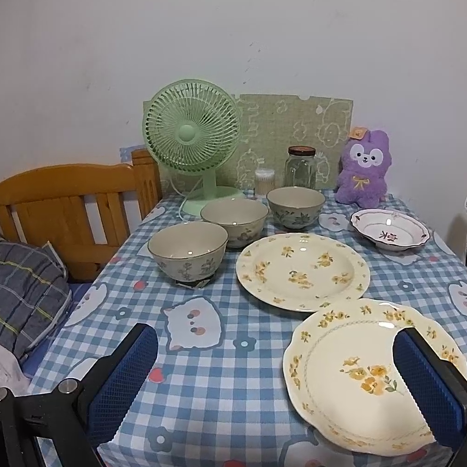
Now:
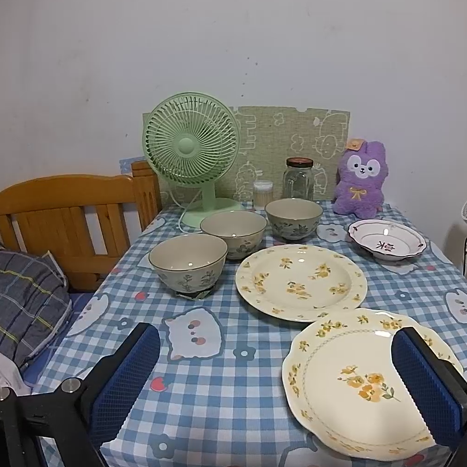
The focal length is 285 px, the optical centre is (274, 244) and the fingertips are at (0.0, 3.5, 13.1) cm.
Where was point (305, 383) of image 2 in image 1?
[306, 375]
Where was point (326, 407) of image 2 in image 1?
[328, 400]
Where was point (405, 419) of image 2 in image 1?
[408, 412]
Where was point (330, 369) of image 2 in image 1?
[332, 360]
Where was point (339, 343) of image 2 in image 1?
[341, 334]
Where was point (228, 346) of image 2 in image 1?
[228, 336]
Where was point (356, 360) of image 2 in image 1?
[358, 352]
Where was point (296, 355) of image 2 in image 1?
[298, 346]
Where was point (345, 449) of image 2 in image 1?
[347, 444]
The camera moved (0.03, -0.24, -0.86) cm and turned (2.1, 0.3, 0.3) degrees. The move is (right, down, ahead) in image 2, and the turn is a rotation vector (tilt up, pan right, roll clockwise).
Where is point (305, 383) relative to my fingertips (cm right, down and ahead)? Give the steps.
Same point in image 1: (306, 375)
Lens distortion: too large to triangulate
Depth: about 28.6 cm
Right of the camera: about 3.4 cm
Down from the camera: about 15.4 cm
Offset = (right, down, depth) - fingertips = (3.4, 15.4, 28.6) - (0.0, 3.5, 13.1) = (3.4, 11.9, 15.5) cm
Between the fingers? no
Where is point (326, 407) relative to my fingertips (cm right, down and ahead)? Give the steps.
Same point in image 1: (328, 400)
Lens distortion: too large to triangulate
Depth: about 26.3 cm
Right of the camera: about 5.6 cm
Down from the camera: about 17.3 cm
Offset = (right, down, depth) - fingertips = (5.6, 17.3, 26.3) - (0.0, 3.5, 13.1) = (5.6, 13.8, 13.2) cm
Between the fingers? no
